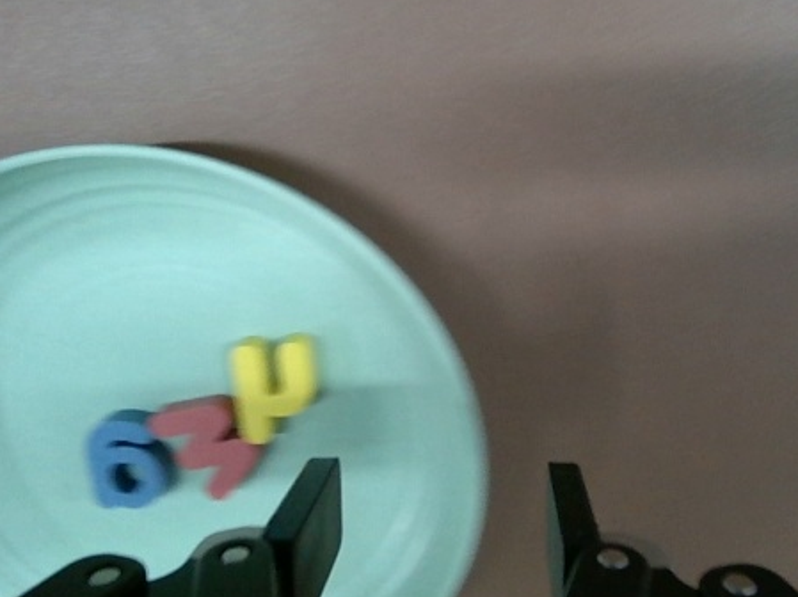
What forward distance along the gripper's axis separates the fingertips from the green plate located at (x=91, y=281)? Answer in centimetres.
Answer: About 5.4 centimeters
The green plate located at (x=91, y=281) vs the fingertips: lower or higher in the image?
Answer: Higher
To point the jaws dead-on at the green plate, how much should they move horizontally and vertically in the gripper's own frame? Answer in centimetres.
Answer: Left by 11.3 centimeters, up by 5.0 centimeters
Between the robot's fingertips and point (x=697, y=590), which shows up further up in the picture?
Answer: The robot's fingertips
